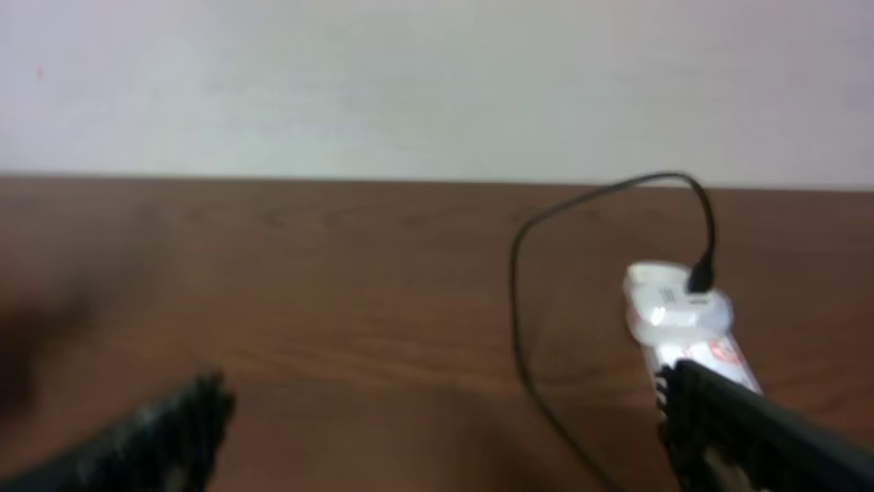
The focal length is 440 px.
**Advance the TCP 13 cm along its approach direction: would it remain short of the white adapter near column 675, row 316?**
yes

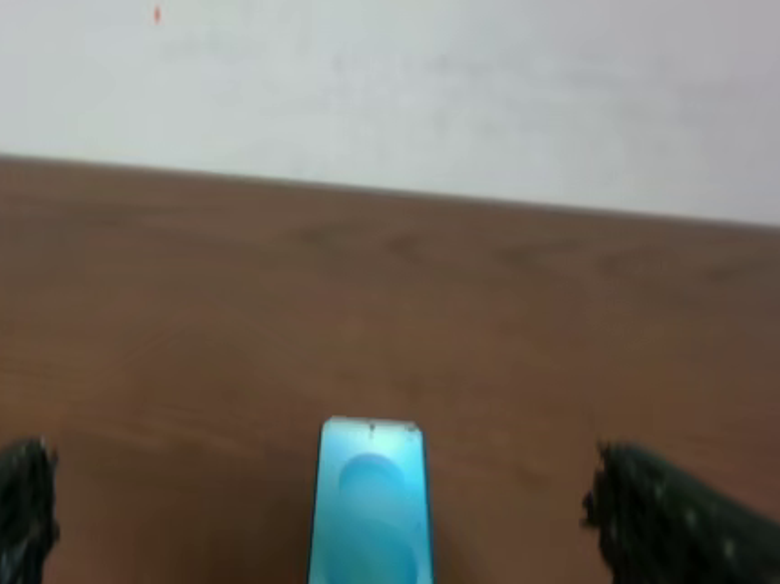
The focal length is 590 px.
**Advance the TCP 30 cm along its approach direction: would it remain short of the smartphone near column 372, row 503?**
no

